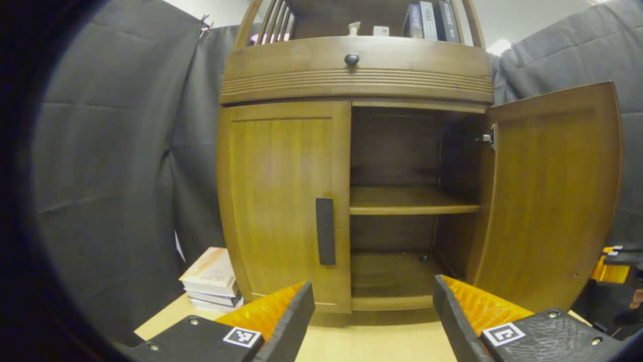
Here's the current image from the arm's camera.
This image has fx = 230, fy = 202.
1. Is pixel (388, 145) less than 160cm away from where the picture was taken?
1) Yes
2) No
1)
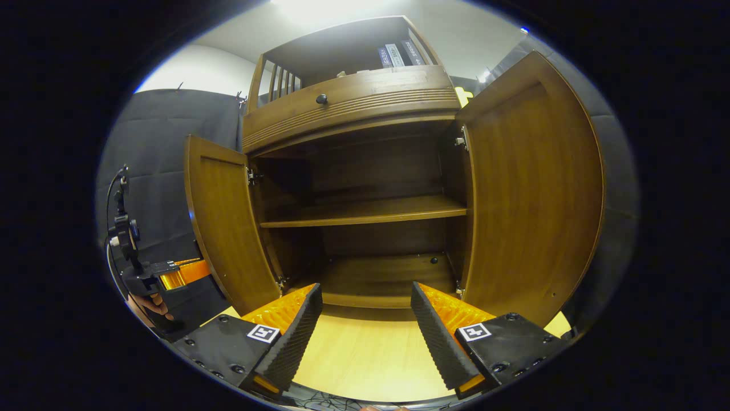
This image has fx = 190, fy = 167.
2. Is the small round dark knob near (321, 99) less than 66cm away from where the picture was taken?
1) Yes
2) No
1)
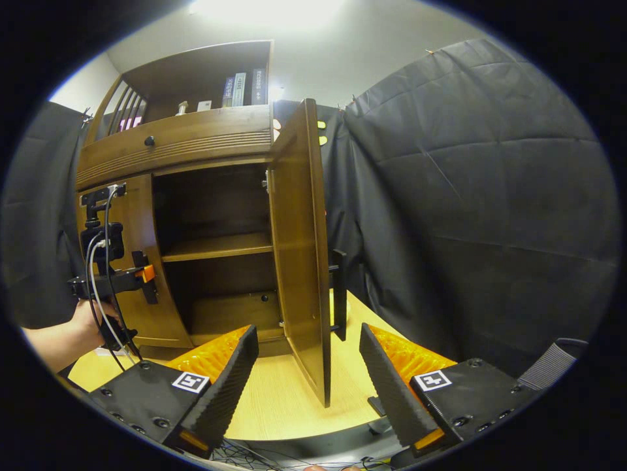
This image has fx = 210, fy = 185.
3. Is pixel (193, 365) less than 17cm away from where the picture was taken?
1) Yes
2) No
1)
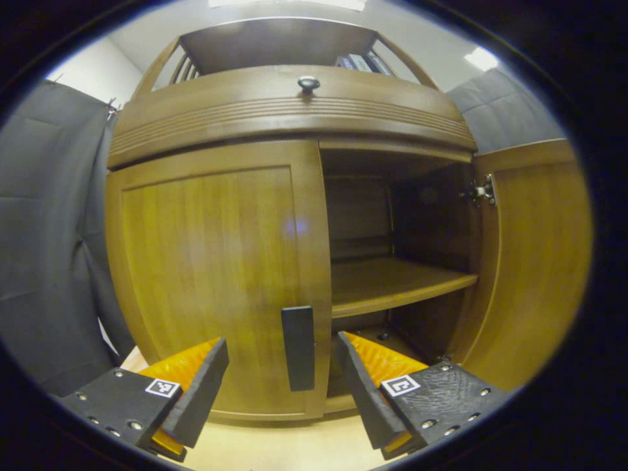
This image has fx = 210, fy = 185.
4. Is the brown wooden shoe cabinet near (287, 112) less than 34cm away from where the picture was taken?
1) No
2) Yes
2)
